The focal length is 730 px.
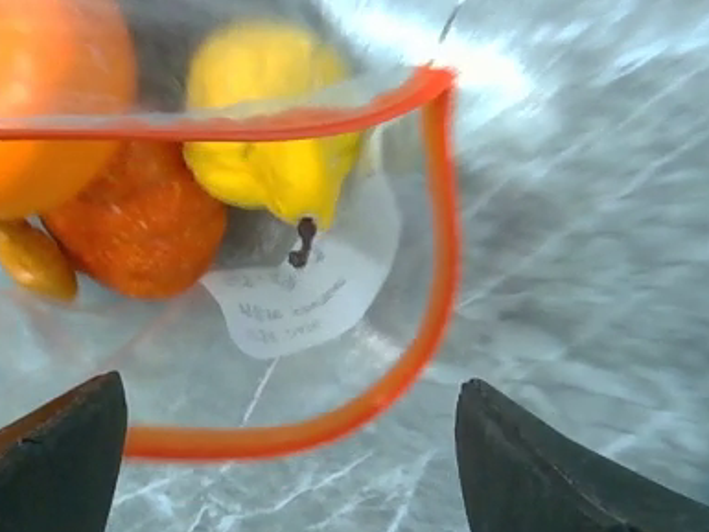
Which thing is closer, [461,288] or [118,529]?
[461,288]

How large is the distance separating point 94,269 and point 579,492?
0.736 ft

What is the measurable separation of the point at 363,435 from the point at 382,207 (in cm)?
9.6

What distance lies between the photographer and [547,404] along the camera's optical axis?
10.99 inches

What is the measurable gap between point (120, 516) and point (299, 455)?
105 mm

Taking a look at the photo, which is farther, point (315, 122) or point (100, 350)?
point (100, 350)

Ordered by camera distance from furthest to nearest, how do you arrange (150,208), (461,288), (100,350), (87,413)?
(100,350), (461,288), (150,208), (87,413)

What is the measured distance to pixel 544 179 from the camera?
0.274 metres

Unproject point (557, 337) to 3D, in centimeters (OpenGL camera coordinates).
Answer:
(7.6, -2.7, -27.6)

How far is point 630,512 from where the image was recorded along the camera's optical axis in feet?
0.264

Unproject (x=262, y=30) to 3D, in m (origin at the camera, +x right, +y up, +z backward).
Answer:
(-0.030, 0.077, -0.240)

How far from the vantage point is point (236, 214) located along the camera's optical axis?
0.311m

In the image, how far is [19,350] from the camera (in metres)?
0.357

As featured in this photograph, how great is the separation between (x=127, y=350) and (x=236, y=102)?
0.514ft

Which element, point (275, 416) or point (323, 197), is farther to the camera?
point (275, 416)

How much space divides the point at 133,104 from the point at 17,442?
148mm

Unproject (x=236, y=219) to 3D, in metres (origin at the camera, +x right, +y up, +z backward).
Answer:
(-0.051, 0.020, -0.311)

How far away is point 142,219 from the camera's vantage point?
0.259 m

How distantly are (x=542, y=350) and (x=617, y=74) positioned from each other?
10.3 cm

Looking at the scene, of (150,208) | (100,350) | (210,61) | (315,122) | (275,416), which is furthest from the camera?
(100,350)

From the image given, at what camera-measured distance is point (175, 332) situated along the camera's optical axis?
32.7 cm

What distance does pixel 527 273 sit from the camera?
278 mm

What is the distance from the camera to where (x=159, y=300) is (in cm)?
32.9
